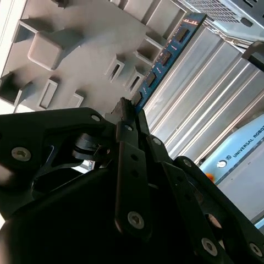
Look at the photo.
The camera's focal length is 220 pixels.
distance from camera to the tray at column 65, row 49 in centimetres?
21.3 cm, roughly.
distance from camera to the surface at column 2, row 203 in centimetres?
6.6 cm, roughly.
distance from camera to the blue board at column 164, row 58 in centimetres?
15.4 cm, roughly.
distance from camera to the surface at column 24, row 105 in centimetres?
37.4 cm, roughly.
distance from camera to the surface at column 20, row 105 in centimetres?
37.9 cm, roughly.
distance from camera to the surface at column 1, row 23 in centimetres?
31.0 cm, roughly.
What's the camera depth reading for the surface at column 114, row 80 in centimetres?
33.9 cm from the camera.
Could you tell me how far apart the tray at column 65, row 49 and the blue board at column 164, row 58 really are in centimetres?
It comes to 11.1 cm.
